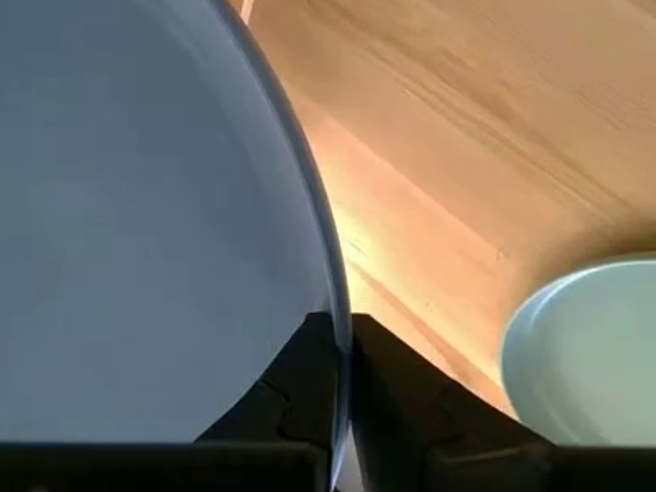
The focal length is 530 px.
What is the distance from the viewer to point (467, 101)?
27.2 cm

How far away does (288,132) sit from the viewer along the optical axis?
0.086 metres

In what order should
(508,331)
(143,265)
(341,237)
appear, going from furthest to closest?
(341,237) > (508,331) > (143,265)

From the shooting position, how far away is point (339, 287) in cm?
9.5

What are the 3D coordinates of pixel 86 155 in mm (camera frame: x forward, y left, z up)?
(126, 59, 22)

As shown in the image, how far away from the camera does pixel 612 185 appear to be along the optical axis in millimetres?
251

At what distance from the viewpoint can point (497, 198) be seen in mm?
290

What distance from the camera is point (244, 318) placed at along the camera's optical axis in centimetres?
12.0

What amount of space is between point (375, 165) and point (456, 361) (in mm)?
150

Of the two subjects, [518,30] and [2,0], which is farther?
[518,30]

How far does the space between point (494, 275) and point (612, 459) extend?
292 millimetres

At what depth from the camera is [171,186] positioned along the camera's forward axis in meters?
0.119

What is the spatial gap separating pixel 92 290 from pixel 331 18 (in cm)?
21.7

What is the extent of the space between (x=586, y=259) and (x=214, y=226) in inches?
8.83

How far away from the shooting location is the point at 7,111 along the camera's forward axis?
0.422 ft

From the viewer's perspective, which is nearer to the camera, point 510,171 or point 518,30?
point 518,30

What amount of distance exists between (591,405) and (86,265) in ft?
0.993

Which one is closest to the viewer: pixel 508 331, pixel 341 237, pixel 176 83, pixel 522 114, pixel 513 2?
pixel 176 83

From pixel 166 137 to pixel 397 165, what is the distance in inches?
8.65

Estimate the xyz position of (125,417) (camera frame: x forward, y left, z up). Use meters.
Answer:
(0.144, 0.056, -0.047)

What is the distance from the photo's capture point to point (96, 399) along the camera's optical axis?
0.479 feet

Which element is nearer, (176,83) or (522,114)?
(176,83)

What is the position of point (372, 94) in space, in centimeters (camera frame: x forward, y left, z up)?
(30.4, -2.5, 8.6)
